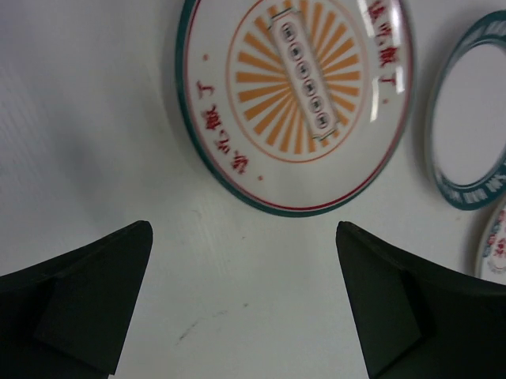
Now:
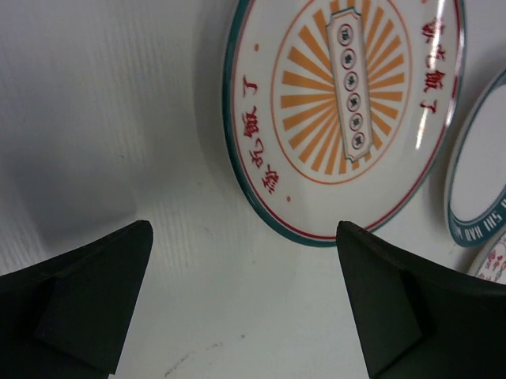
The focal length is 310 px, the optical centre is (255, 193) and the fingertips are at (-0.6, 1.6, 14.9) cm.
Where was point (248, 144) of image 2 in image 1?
[212, 136]
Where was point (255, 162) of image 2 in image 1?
[222, 150]
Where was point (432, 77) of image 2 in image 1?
[386, 53]
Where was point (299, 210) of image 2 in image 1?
[273, 187]
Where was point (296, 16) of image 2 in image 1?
[237, 25]
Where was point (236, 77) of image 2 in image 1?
[190, 84]
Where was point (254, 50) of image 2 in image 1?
[204, 59]
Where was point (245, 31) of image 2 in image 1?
[189, 47]
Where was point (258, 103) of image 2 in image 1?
[216, 101]
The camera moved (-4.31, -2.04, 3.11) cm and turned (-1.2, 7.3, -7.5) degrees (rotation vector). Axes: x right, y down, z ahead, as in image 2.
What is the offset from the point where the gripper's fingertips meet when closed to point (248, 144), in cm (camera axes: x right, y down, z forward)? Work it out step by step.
Same point in image 1: (212, 136)
Lens distortion: small
Corrected for the turn = (212, 136) rotated by (1.2, -7.3, 7.5) degrees = (179, 120)
Disparity in x = 179 - 248 = -69 px
Pixels from centre = 179 - 255 = -76 px
Depth = (focal length * move right - pixels from centre * move ahead) / disparity = (310 * (-4.31) - (-76) * 3.11) / (-69) = (-1336.1 - (-236.36)) / (-69) = -1099.74 / (-69) = 15.9 cm
Right of the camera = (x - centre x) * depth / focal length = (248 - 255) * 15.9 / 310 = -0.4 cm
Down from the camera = (y - centre y) * depth / focal length = (144 - 193) * 15.9 / 310 = -2.5 cm
From the fingertips = (right, down, depth) - fingertips = (-0.4, -2.5, 15.9) - (-0.6, 1.6, 14.9) = (0.2, -4.1, 1.0) cm
Would the fingertips close on that exact spot? no
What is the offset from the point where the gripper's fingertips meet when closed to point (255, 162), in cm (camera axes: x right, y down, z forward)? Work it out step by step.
Same point in image 1: (222, 150)
Lens distortion: small
Corrected for the turn = (222, 150) rotated by (1.2, -7.3, 7.5) degrees = (188, 136)
Disparity in x = 188 - 255 = -67 px
Pixels from centre = 188 - 255 = -67 px
Depth = (focal length * move right - pixels from centre * move ahead) / disparity = (310 * (-4.31) - (-67) * 3.11) / (-67) = (-1336.1 - (-208.37)) / (-67) = -1127.73 / (-67) = 16.8 cm
Right of the camera = (x - centre x) * depth / focal length = (255 - 255) * 16.8 / 310 = 0.0 cm
Down from the camera = (y - centre y) * depth / focal length = (162 - 193) * 16.8 / 310 = -1.7 cm
From the fingertips = (right, down, depth) - fingertips = (0.0, -1.7, 16.8) - (-0.6, 1.6, 14.9) = (0.6, -3.3, 1.9) cm
Would the fingertips close on that exact spot? no
